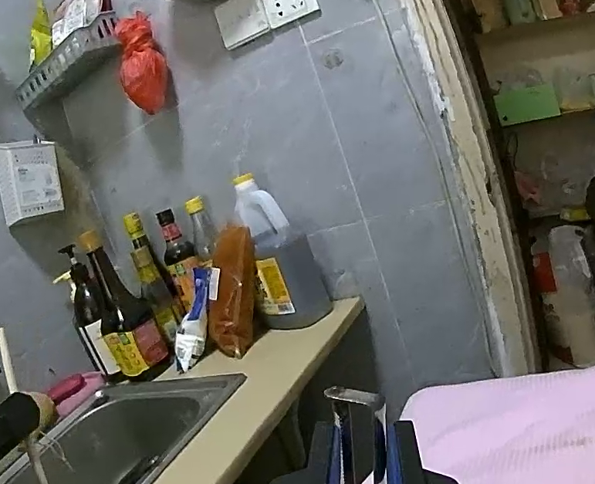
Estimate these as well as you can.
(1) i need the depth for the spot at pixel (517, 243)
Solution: 29.7 inches
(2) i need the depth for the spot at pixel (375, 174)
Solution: 28.2 inches
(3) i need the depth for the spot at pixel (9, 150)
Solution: 30.1 inches
